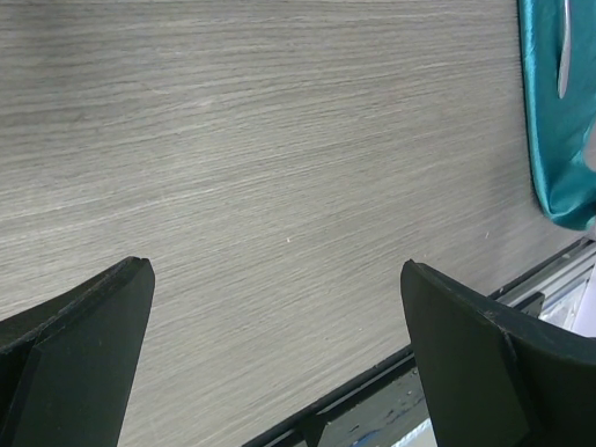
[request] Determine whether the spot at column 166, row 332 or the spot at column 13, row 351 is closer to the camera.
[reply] spot at column 13, row 351
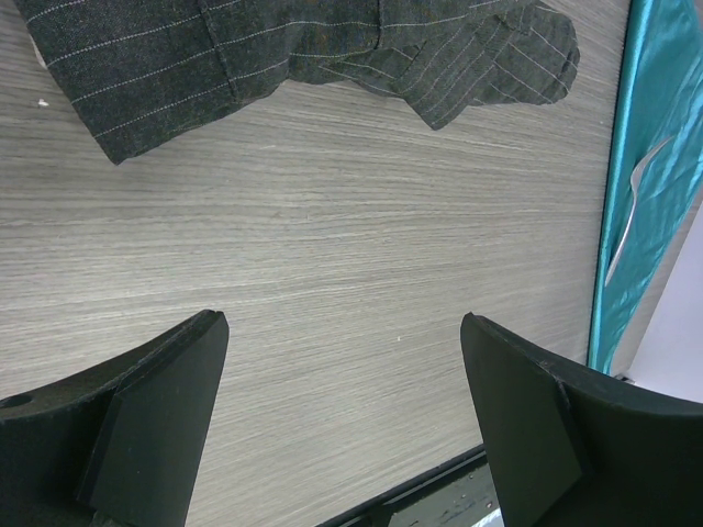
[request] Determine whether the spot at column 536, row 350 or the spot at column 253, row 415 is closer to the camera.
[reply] spot at column 536, row 350
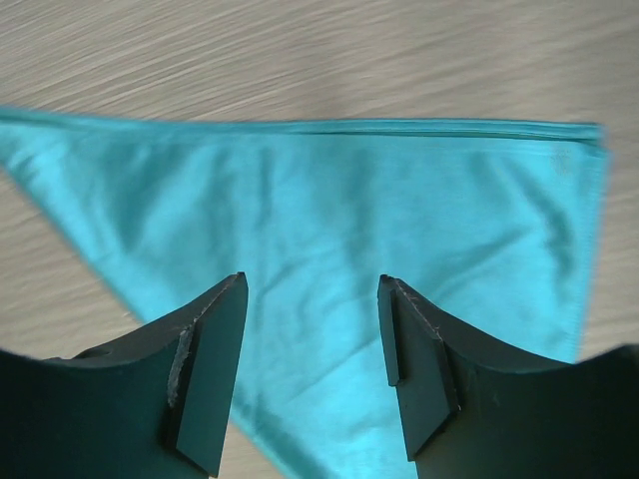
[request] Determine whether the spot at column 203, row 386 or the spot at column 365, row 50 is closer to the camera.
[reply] spot at column 203, row 386
